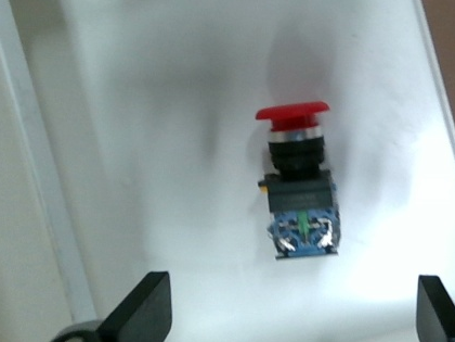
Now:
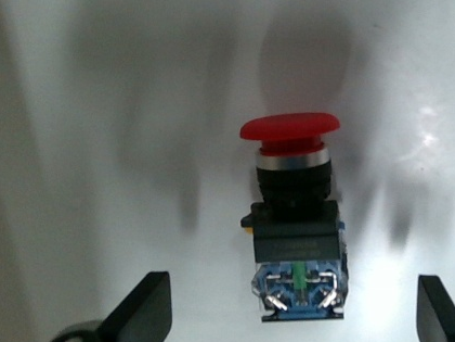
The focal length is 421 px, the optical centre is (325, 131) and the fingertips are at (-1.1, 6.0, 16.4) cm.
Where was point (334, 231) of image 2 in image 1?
[328, 187]
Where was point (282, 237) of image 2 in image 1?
[288, 192]
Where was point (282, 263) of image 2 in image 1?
[289, 212]
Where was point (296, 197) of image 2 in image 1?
[298, 161]
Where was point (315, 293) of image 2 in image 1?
[316, 235]
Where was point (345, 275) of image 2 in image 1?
[337, 220]
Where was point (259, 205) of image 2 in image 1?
[271, 175]
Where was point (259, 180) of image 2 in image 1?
[270, 152]
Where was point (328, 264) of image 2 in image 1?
[324, 212]
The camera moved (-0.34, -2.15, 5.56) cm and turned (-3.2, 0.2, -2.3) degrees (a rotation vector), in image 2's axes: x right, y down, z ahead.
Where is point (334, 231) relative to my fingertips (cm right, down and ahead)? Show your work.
In image 1: (328, 187)
Lens distortion: small
Without the rotation = (328, 187) rotated by (3.2, -0.2, 2.3) degrees = (325, 163)
Disparity in y = 163 - 231 = -68 px
Pixels from centre = 163 - 131 = 32 px
Depth = (focal length · move down - pixels from centre · move ahead) / disparity = (421 · (-2.15) - 32 · 5.56) / (-68) = (-905.15 - 177.92) / (-68) = -1083.07 / (-68) = 15.9 cm
Right of the camera = (x - centre x) · depth / focal length = (334 - 325) · 15.9 / 421 = 0.3 cm
Down from the camera = (y - centre y) · depth / focal length = (231 - 131) · 15.9 / 421 = 3.8 cm
Offset = (right, down, depth) - fingertips = (0.3, 3.8, 15.9) - (-1.1, 6.0, 16.4) = (1.4, -2.2, -0.5) cm
If I closed now, would that point be between the fingertips? no
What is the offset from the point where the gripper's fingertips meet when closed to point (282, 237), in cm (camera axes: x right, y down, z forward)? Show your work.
In image 1: (288, 192)
Lens distortion: small
Without the rotation = (288, 192) rotated by (3.2, -0.2, 2.3) degrees = (285, 167)
Disparity in y = 167 - 237 = -70 px
Pixels from centre = 167 - 131 = 36 px
Depth = (focal length · move down - pixels from centre · move ahead) / disparity = (421 · (-2.15) - 36 · 5.56) / (-70) = (-905.15 - 200.16) / (-70) = -1105.31 / (-70) = 15.8 cm
Right of the camera = (x - centre x) · depth / focal length = (282 - 325) · 15.8 / 421 = -1.6 cm
Down from the camera = (y - centre y) · depth / focal length = (237 - 131) · 15.8 / 421 = 4.0 cm
Offset = (right, down, depth) - fingertips = (-1.6, 4.0, 15.8) - (-1.1, 6.0, 16.4) = (-0.5, -2.0, -0.6) cm
If I closed now, would that point be between the fingertips? no
